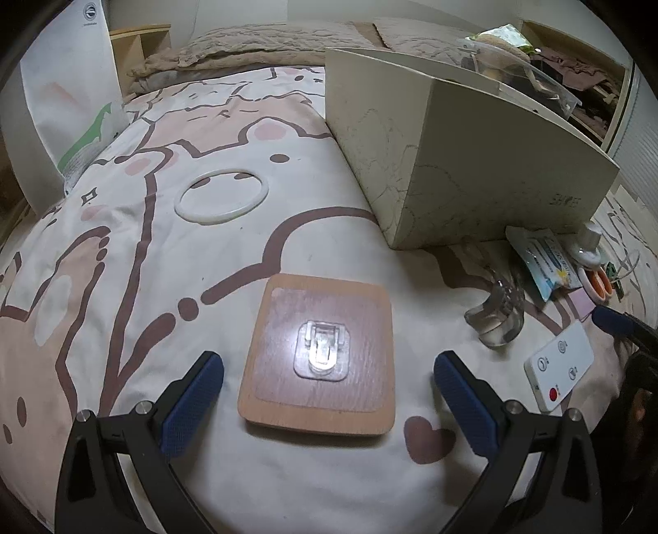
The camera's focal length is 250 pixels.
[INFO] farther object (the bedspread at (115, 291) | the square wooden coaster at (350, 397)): The bedspread.
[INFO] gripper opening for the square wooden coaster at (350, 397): 2.4 in.
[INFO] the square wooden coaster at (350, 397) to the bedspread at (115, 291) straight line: 6.1 in.
